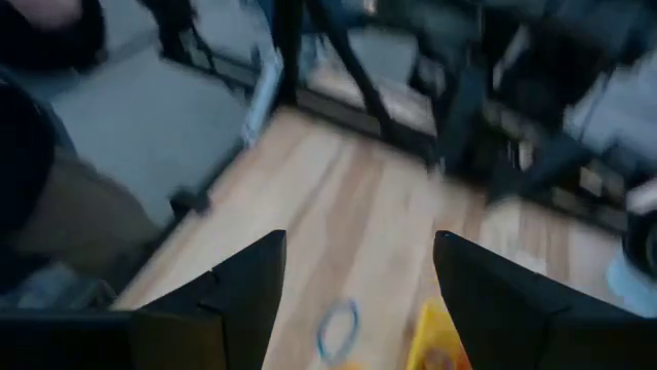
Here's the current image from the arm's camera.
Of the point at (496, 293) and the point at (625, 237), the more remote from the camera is the point at (625, 237).
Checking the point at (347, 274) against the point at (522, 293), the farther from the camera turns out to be the point at (347, 274).
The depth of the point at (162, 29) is 61 centimeters.
